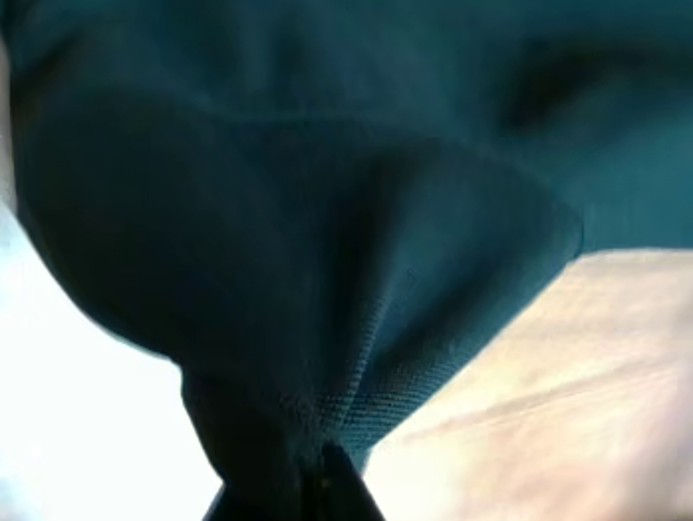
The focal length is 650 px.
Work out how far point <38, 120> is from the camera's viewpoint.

233 mm from the camera.

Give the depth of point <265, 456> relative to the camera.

The depth is 86 mm.

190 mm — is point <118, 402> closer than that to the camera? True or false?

False.

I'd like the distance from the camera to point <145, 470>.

353 mm, roughly.

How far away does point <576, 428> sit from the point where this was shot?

The depth is 502 mm.

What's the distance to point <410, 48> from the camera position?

Its depth is about 289 mm.

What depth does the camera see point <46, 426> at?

314 mm from the camera.

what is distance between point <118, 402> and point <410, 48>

Roughly 225 mm in a straight line.

